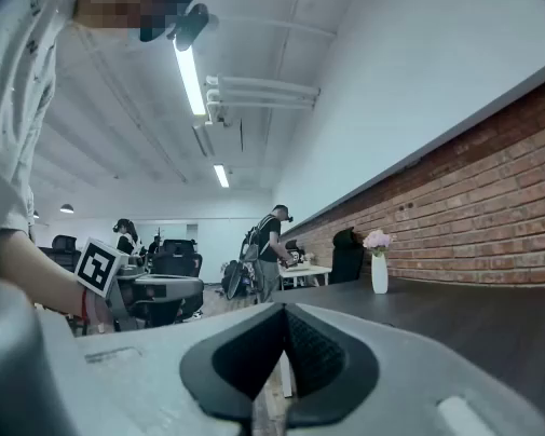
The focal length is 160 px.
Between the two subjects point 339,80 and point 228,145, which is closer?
point 339,80

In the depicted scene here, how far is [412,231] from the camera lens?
77.3 cm

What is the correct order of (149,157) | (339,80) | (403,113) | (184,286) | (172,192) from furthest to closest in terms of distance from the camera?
(172,192), (149,157), (339,80), (403,113), (184,286)

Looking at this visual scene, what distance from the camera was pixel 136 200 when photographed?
175.28 inches

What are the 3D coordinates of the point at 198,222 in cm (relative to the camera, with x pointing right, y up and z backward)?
(-222.9, -14.1, -465.6)

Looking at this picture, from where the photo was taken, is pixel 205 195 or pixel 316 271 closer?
pixel 316 271

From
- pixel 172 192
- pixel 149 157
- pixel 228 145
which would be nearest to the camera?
pixel 228 145

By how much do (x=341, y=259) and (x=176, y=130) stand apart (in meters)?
3.477

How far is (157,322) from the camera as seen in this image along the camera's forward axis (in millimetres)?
217

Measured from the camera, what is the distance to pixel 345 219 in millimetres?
1535

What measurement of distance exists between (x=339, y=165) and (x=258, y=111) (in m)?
1.781

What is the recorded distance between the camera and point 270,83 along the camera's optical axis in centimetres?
166.4

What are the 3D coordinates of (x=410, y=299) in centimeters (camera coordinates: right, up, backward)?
(55.7, -33.5, -48.3)

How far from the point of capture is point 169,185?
4.743 meters

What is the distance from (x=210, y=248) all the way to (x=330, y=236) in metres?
3.721

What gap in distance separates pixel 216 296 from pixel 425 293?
12.741ft

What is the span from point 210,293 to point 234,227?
6.351 feet

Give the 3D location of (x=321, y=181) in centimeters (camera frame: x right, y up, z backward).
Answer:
(55.8, 42.1, -179.2)

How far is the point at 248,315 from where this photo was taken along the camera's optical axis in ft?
0.303

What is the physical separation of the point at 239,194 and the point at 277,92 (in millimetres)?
3448

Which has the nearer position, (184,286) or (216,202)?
(184,286)

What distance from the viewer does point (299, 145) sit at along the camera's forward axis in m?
2.494

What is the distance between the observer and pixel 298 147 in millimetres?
2561
